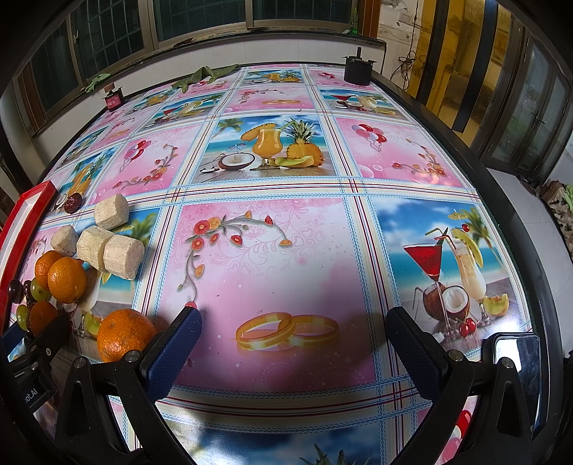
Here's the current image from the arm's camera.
Check: the spot at (380, 195) nearer than 100 mm to camera?
(1) Yes
(2) No
2
How far is the spot at (397, 310) from where the picture was taken?
(1) 185 mm
(2) 99 mm
2
Work out how far the spot at (160, 150) is from the camera's viewpoint.
(1) 74 mm
(2) 342 mm
(3) 123 mm
(4) 206 mm
4
which one closer to camera, the spot at (345, 297) or the spot at (312, 424)?
(1) the spot at (312, 424)
(2) the spot at (345, 297)
1
the spot at (407, 260) vs the spot at (270, 215), which is further away
(1) the spot at (407, 260)
(2) the spot at (270, 215)
2
Any idea how far the spot at (380, 195) is from the spot at (345, 297)?
(1) 54 mm
(2) 19 mm
(3) 91 mm
(4) 32 mm
3
